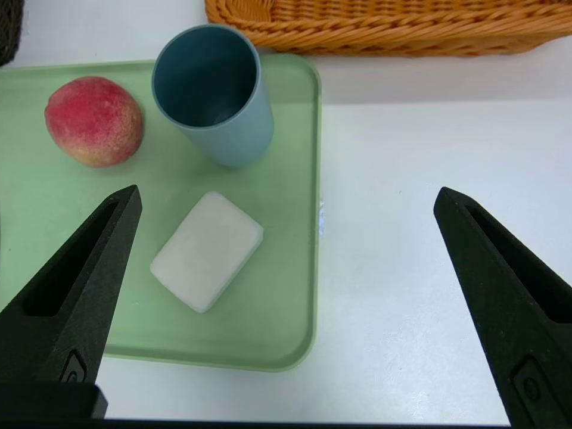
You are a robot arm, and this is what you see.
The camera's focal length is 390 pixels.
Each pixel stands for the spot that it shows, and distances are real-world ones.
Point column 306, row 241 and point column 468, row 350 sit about 5.8 inches from each other.
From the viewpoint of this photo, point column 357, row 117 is 13.5 inches away.
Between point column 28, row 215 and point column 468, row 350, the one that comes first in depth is point column 468, row 350.
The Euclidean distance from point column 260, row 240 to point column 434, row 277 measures 5.5 inches.
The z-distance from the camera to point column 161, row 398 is 12.4 inches.
